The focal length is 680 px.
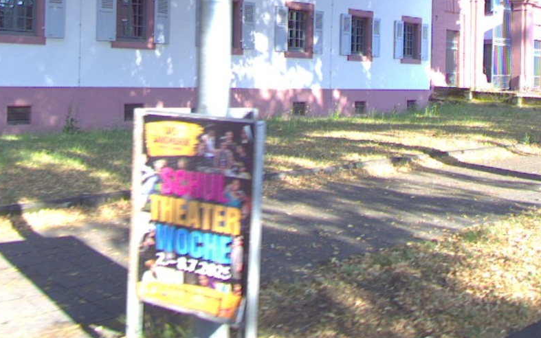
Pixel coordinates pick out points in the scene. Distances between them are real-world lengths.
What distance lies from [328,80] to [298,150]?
13.0 meters

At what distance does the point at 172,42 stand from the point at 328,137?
7339 mm

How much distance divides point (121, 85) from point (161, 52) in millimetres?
1553

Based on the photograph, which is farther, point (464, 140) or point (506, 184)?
point (464, 140)

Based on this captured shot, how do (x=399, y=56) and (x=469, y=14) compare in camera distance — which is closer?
(x=399, y=56)

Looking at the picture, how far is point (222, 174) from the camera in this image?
26.1 feet

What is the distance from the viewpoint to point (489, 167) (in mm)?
10227

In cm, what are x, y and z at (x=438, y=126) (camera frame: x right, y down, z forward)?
(365, -94, 1539)

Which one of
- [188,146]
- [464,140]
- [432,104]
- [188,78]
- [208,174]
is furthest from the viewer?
[432,104]

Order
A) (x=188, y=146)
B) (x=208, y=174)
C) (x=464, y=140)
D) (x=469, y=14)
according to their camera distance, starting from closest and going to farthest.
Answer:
(x=208, y=174)
(x=188, y=146)
(x=464, y=140)
(x=469, y=14)

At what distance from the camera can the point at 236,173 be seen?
320 inches

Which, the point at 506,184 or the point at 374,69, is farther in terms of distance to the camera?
the point at 374,69

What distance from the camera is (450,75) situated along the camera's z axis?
2998cm

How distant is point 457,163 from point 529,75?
2527 cm

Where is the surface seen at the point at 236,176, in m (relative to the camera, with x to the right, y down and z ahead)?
(-0.40, 0.08, 7.84)

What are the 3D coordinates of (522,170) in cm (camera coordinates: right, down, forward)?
(355, -2, 1021)

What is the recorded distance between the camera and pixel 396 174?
9317 millimetres

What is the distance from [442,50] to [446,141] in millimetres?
16895

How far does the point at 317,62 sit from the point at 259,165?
562 inches

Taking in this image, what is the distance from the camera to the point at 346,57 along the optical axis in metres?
23.4

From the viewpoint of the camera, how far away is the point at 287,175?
8.51 meters

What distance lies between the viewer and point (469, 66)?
2985 centimetres

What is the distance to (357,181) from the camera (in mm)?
8573
